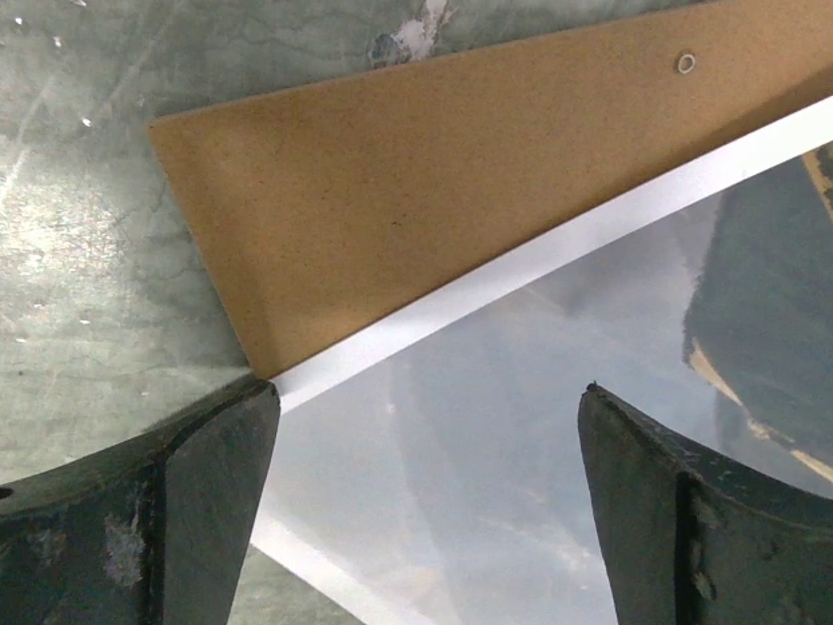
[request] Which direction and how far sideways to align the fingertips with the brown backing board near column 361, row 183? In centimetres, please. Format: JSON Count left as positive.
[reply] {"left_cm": 1.4}
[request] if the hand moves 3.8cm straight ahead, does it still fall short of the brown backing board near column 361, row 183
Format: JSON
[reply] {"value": false}
